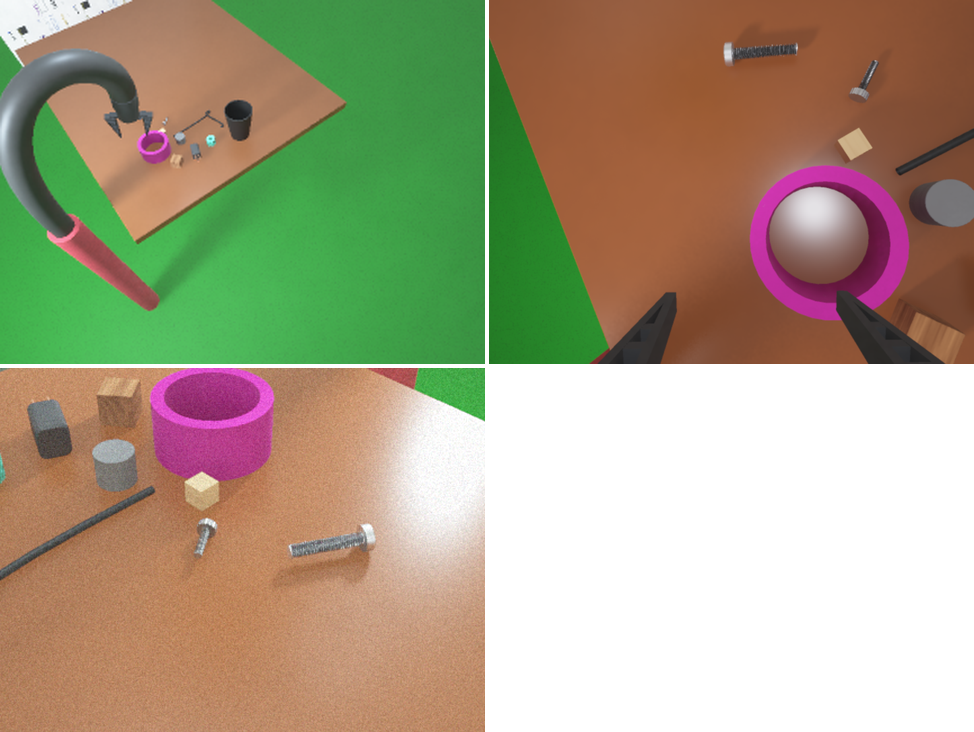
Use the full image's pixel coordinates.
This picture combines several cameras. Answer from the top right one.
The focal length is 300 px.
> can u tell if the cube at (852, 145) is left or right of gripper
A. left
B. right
B.
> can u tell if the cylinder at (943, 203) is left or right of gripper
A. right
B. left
A.
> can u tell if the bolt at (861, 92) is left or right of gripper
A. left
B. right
B.
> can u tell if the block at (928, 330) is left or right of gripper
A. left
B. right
B.
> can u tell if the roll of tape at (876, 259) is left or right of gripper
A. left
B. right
B.
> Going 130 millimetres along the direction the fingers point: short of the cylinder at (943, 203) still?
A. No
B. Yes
A.
